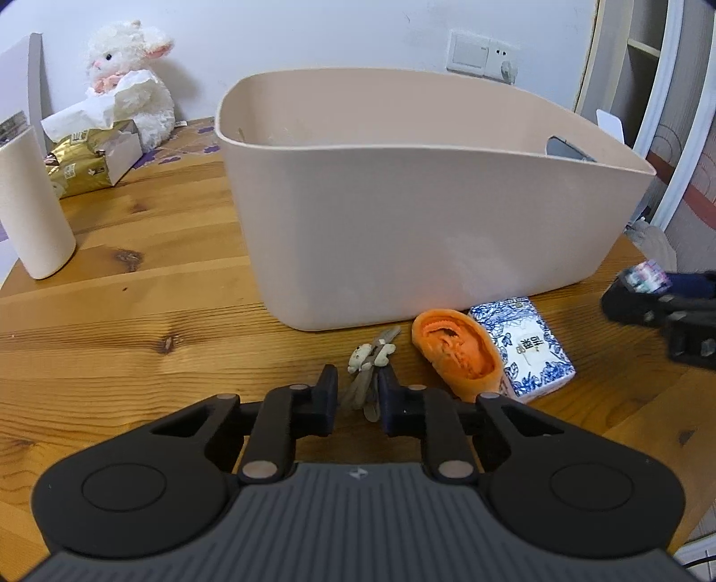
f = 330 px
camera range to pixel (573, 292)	0.236 metres
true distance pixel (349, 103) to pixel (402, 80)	0.055 metres
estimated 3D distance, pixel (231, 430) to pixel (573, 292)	0.267 metres
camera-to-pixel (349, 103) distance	0.270 metres
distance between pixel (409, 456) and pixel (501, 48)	0.737 metres
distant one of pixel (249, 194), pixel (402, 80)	pixel (402, 80)
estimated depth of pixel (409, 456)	0.149 metres
